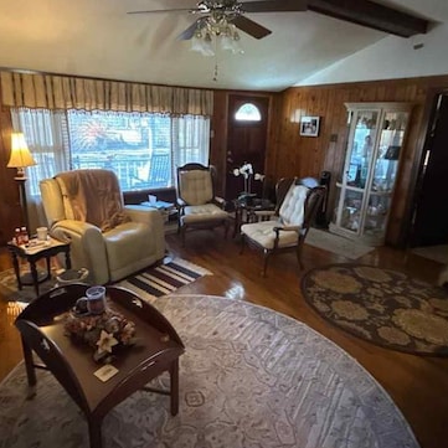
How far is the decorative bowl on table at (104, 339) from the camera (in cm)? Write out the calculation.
Edges: (66, 333), (136, 333)
Real size ≈ 34.4 cm
Apparent size = 136 - 66 = 70 px
Focal length ≈ 320 px
Depth = focal length × real size / apparent size = 320 × 34.4 / 70 = 157.3 cm
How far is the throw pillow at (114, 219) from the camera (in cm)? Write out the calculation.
Edges: (99, 228), (127, 215)
Real size ≈ 32.3 cm
Apparent size = √((127 - 99)² + (228 - 215)²) = 31 px
Depth = focal length × real size / apparent size = 320 × 32.3 / 31 = 333.4 cm
